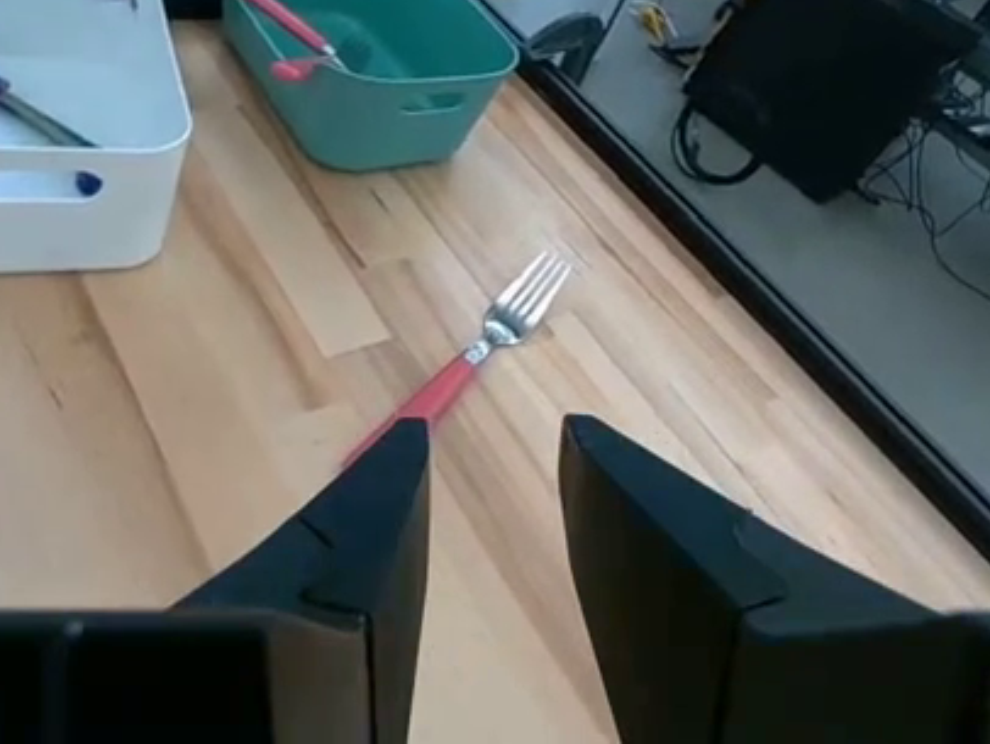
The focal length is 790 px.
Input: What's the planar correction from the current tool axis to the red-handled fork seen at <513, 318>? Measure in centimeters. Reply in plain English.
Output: The sideways and vertical offset from the gripper's axis to the red-handled fork seen at <513, 318> is 3.7 centimeters to the right and 10.9 centimeters down.
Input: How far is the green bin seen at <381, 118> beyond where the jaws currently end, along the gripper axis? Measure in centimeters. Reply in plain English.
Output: 38.2 centimeters from the fingertips.
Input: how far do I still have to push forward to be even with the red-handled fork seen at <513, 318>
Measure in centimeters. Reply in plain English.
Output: About 32.6 centimeters.
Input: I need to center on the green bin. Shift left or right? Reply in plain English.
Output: Left, no doubt.
